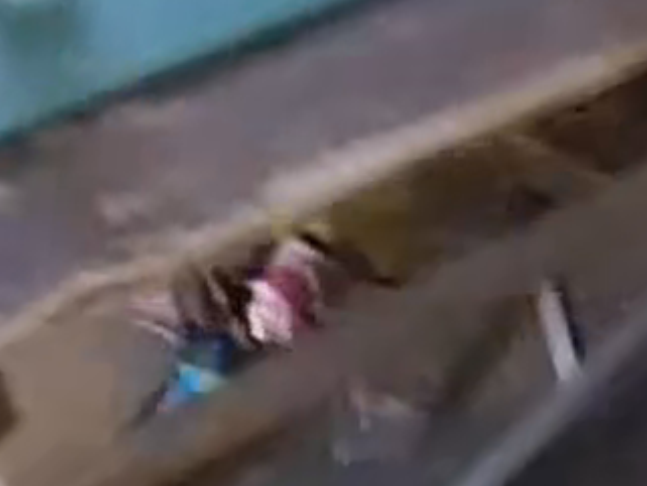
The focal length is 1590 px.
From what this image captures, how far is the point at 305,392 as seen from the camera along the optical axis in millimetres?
1521

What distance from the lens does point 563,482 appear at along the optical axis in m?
1.555

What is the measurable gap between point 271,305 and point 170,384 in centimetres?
12.7

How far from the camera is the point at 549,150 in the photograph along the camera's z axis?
1587 mm

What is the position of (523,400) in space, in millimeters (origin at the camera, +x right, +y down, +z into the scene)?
(198, 155, 1583)

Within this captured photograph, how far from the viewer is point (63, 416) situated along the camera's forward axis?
126.1 cm

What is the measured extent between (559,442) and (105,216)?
901 mm

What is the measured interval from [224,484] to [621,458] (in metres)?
0.394

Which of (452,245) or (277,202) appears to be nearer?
(277,202)

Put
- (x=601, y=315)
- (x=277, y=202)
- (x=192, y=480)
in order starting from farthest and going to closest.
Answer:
(x=601, y=315)
(x=192, y=480)
(x=277, y=202)

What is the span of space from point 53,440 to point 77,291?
0.561 metres

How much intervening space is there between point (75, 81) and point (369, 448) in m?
0.754

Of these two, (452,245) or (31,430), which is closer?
(31,430)

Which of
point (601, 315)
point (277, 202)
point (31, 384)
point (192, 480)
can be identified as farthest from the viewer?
point (601, 315)

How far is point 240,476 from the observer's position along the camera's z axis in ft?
4.870

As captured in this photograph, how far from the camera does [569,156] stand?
62.49 inches

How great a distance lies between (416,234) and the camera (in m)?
1.586

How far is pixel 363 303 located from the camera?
1.581 metres

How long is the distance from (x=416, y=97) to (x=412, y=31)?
0.145 feet

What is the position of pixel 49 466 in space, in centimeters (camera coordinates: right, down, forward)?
(-21.6, 17.6, 126.8)

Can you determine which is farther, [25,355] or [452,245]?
[452,245]

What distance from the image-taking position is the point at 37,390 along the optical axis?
126.3 centimetres

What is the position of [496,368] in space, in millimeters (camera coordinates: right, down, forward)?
(172, 124, 1586)
